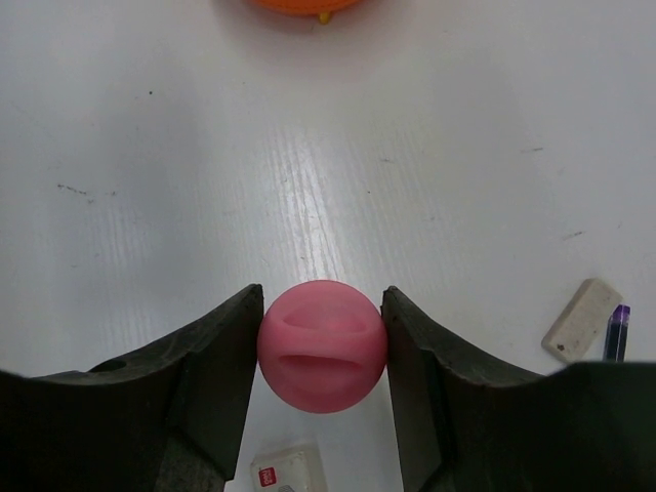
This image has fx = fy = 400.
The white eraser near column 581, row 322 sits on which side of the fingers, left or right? right
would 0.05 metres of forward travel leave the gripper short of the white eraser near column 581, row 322 no
